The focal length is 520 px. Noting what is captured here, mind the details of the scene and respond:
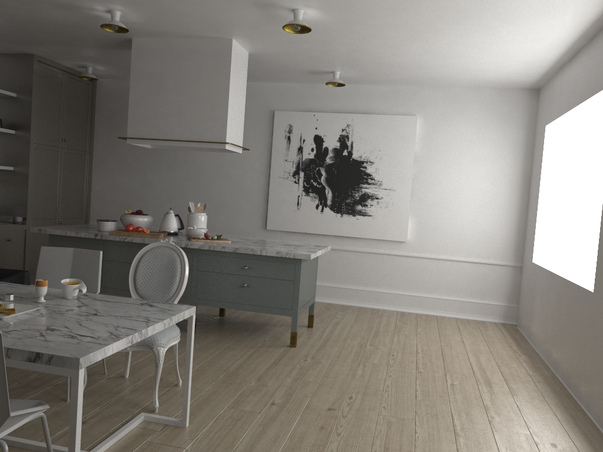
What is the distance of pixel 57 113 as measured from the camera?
5.70m

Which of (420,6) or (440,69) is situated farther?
(440,69)

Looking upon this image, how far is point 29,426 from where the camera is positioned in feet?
7.82

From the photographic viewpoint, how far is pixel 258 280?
13.0 ft

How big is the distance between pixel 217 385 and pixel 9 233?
3287 mm

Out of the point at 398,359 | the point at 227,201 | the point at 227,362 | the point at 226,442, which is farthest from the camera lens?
the point at 227,201

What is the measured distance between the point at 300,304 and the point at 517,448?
187cm

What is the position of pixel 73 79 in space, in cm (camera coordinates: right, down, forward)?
(-258, -165, 590)

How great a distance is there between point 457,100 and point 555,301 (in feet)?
7.74

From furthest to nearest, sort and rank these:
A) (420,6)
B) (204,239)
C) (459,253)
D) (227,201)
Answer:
(227,201) > (459,253) > (204,239) > (420,6)

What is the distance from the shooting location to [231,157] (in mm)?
5939

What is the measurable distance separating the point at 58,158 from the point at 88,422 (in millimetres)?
4070

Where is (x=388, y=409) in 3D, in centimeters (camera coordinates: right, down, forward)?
(48, 101, 288)

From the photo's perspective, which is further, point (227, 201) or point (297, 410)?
point (227, 201)

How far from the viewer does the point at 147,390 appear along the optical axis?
9.52ft

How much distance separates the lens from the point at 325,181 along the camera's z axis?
5.67m

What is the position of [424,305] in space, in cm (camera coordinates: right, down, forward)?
(130, 84, 551)

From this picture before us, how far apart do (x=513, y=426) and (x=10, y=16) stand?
4538mm

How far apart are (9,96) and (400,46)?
3.96 metres

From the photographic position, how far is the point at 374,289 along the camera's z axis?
18.5 feet

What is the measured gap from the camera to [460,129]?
5.38 m

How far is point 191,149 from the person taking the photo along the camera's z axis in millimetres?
4760

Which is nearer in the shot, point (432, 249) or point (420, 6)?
point (420, 6)
